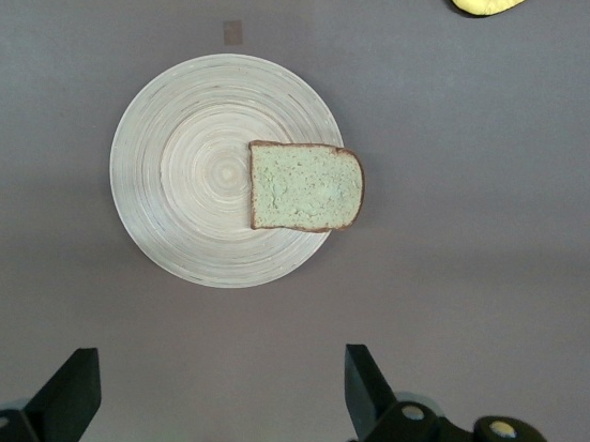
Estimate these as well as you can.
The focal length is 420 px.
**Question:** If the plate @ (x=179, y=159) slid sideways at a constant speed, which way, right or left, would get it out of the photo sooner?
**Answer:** Left.

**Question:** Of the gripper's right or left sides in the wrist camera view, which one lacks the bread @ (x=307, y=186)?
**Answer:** Left.

